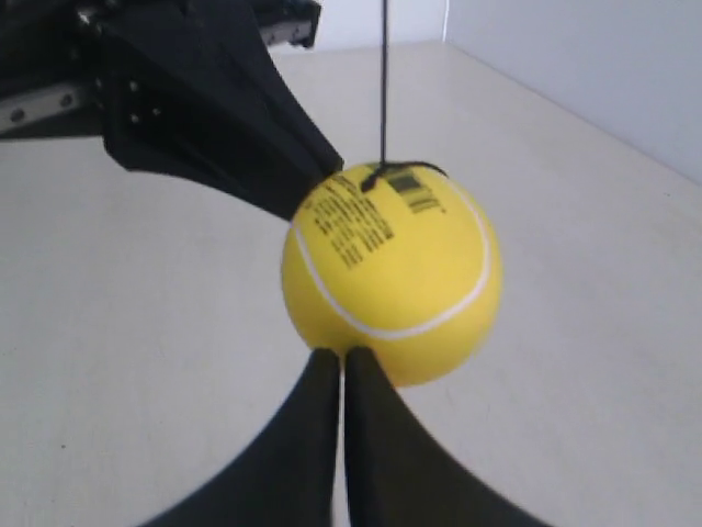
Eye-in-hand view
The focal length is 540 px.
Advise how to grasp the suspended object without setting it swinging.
Approach slowly and close the fingers evenly on both sides, keeping clear of the cord.
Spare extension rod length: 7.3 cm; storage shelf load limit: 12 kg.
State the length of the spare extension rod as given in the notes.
7.3 cm
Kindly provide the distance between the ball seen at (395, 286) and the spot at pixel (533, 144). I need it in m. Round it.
0.52 m
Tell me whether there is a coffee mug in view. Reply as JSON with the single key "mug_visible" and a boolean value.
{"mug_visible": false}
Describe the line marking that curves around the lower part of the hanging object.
A curved white seam line
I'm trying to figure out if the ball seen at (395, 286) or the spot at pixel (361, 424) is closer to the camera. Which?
the spot at pixel (361, 424)
